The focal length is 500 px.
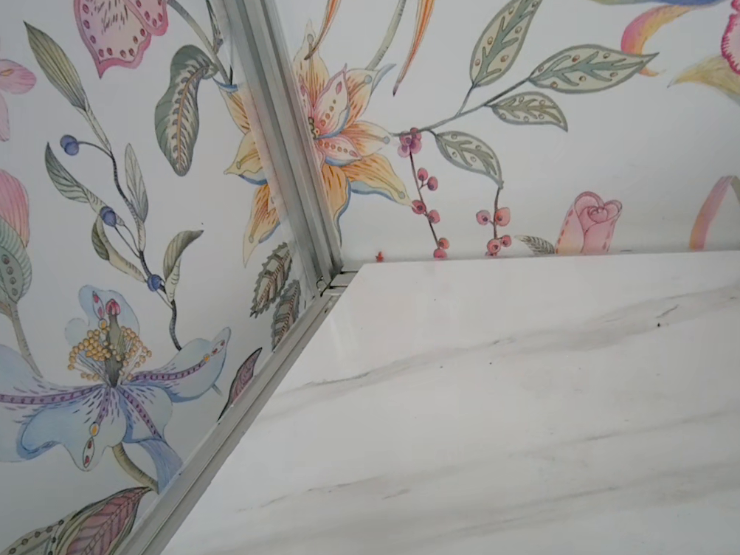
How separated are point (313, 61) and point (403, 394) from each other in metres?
0.32

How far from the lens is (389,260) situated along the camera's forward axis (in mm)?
563

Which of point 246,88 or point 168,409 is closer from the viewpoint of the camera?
point 168,409

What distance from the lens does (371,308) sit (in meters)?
0.45

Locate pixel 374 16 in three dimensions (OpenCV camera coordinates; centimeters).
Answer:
(0.3, -21.1, 45.7)

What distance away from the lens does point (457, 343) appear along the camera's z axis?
374 mm

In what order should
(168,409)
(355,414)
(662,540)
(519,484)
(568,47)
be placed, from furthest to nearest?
1. (568,47)
2. (168,409)
3. (355,414)
4. (519,484)
5. (662,540)

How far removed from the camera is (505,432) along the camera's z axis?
291mm

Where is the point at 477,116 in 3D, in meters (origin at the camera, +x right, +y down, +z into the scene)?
(0.096, -0.133, 0.465)

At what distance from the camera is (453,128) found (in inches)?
18.79

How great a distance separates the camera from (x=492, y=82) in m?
0.45

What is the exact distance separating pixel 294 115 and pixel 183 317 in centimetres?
21.9

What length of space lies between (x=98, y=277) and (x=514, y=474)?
0.972 feet

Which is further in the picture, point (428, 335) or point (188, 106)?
point (188, 106)

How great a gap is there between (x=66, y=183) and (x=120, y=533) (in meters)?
0.23

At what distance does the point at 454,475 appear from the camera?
27.2 cm

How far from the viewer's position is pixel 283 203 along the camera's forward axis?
53.8 cm

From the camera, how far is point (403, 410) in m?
0.33

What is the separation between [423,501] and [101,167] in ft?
0.97

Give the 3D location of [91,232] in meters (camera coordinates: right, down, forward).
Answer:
(-0.191, -0.028, 0.339)

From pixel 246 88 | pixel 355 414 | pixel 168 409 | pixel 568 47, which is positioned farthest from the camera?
pixel 246 88

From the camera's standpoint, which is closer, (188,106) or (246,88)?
(188,106)

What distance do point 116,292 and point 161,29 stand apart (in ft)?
0.64
